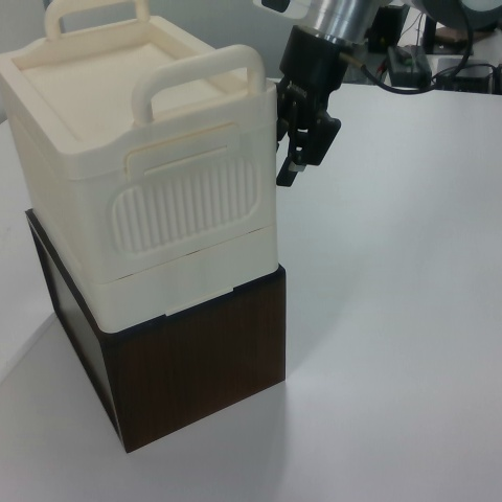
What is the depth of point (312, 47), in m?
0.687
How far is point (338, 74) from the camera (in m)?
0.705
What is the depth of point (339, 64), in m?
0.698
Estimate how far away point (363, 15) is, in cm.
66.8
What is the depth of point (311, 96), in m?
0.714
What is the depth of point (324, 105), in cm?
71.8
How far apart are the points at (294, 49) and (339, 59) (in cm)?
5.0
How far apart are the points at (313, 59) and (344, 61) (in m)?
0.036
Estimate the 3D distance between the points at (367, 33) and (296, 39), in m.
0.077
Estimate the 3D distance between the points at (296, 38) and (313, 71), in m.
0.042
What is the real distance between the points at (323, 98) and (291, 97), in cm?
4.7
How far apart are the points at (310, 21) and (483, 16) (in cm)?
17.1
